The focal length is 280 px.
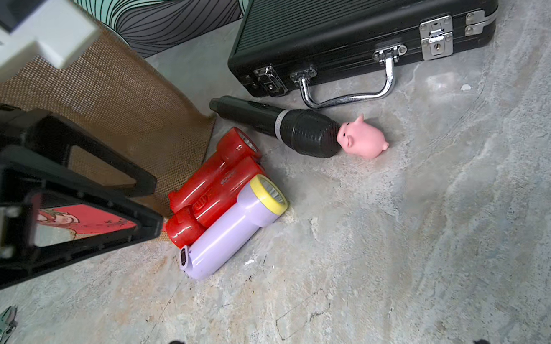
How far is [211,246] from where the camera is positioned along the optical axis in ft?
0.98

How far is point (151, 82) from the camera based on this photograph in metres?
0.39

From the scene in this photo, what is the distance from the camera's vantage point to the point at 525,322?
0.512ft

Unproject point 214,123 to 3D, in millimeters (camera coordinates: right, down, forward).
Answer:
(-88, -67, 457)

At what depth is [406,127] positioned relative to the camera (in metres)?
0.27

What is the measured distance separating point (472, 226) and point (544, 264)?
5.0cm

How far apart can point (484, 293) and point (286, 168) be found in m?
0.23

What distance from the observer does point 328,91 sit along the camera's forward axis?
35.6 centimetres

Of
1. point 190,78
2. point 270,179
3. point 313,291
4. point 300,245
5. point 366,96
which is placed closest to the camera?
point 313,291

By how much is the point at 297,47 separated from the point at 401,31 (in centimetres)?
11.3

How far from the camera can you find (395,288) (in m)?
0.21

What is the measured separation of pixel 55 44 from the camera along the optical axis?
164 millimetres

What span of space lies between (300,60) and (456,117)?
18.1 cm

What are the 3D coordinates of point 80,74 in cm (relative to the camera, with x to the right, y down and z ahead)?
(-19.6, -9.2, 33.7)

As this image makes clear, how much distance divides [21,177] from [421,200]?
0.26 metres

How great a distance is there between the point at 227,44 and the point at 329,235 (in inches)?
16.35

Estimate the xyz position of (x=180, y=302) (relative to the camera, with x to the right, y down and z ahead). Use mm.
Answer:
(-105, 140, 332)

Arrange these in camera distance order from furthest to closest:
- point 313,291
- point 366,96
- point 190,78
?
point 190,78, point 366,96, point 313,291

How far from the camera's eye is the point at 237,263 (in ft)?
1.03

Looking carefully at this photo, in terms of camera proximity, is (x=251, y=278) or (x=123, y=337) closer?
(x=251, y=278)

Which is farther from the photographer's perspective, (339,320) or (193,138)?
(193,138)

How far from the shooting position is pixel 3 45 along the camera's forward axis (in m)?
0.16

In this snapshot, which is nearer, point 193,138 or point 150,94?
point 150,94
